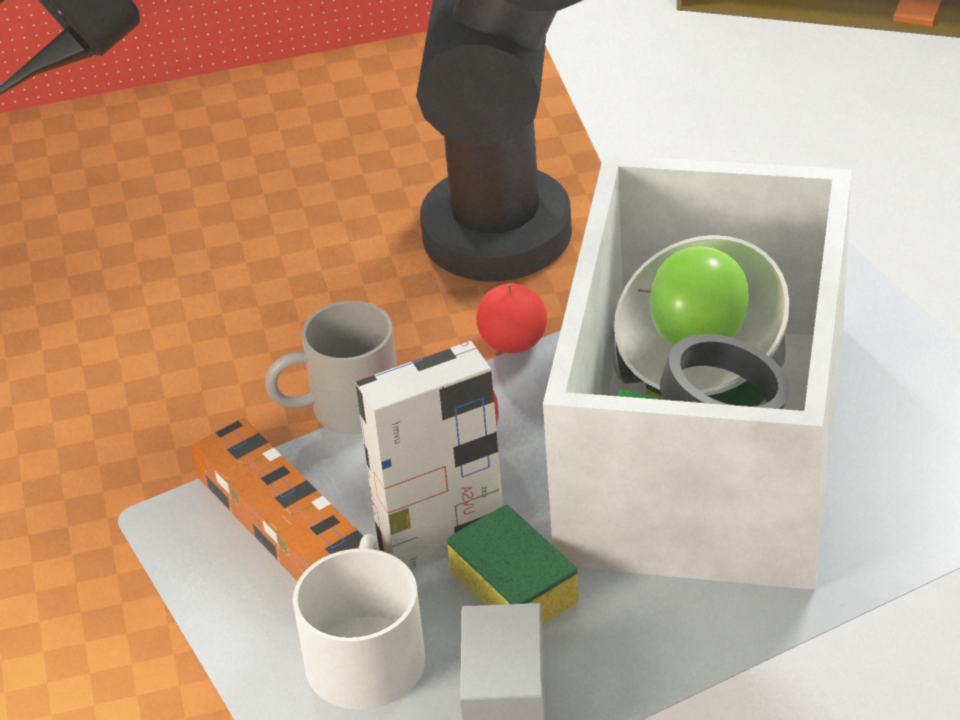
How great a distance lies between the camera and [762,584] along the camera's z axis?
5.668 feet

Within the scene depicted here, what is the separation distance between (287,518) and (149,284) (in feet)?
1.235

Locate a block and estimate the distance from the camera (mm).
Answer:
(502,663), 1604 mm

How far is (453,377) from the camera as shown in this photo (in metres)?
1.664

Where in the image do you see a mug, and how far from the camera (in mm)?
[333,363], 1831 mm

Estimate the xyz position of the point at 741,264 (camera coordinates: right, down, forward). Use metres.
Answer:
(0.208, -0.076, 1.811)

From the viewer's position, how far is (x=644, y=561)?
1.735 m

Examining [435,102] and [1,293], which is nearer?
[435,102]

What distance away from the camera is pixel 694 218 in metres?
1.870

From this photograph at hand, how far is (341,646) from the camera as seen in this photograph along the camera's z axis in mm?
1619

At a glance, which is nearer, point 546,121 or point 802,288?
point 802,288

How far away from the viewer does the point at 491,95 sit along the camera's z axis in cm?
189.4

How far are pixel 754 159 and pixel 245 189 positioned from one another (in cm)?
125.5

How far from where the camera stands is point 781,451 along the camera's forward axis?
5.353 feet

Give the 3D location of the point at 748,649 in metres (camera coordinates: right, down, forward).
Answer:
(0.198, 0.213, 1.681)

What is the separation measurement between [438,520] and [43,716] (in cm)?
32.8

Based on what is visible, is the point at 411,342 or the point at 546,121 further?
the point at 546,121

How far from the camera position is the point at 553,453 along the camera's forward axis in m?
1.676

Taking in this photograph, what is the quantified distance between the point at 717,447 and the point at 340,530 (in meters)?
0.304
